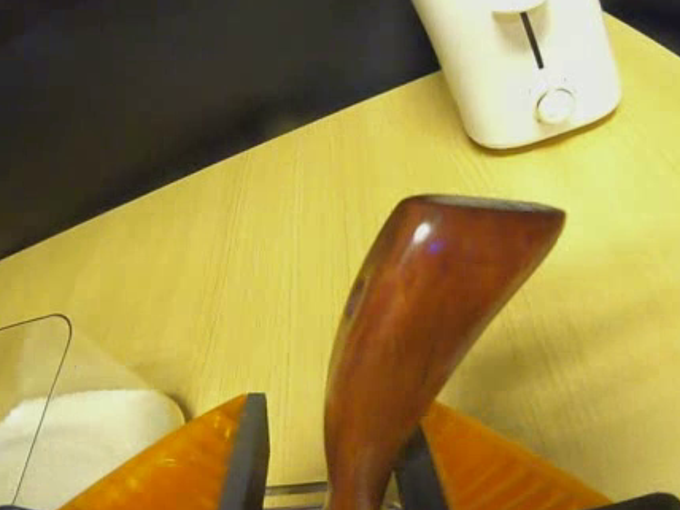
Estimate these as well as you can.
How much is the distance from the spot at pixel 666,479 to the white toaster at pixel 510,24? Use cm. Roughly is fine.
29 centimetres

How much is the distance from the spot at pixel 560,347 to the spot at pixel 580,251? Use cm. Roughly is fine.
7 centimetres

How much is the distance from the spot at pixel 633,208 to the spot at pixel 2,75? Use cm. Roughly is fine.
56 centimetres

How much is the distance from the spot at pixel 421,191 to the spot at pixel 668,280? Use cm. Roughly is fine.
19 centimetres

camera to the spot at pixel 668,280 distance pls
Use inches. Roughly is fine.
9 inches

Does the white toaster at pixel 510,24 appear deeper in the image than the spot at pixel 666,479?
yes

